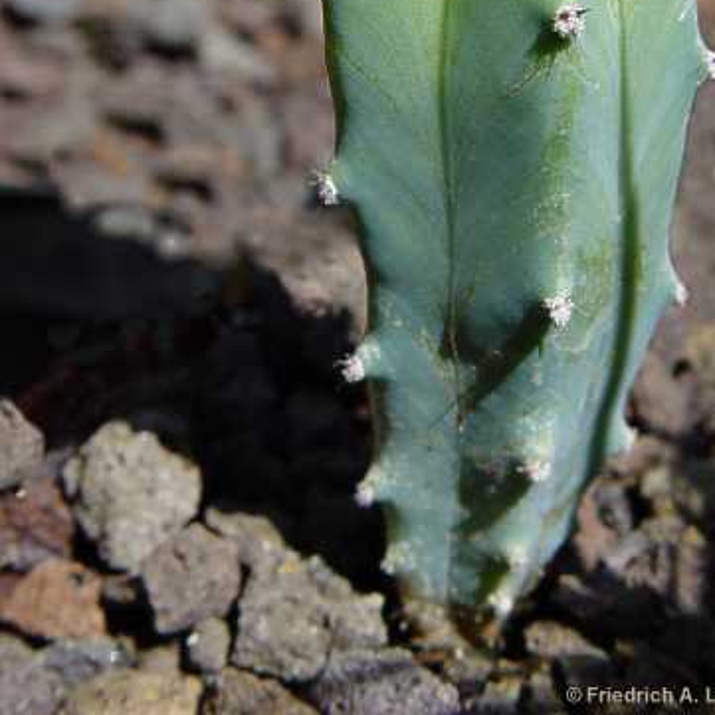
Edge to edge, how wide is the gray pebble seen at column 302, row 616?
~1.7 centimeters
Camera-wise, the young green cactus tip seen at column 506, row 121 or the gray pebble seen at column 302, row 616, which is closer?
the young green cactus tip
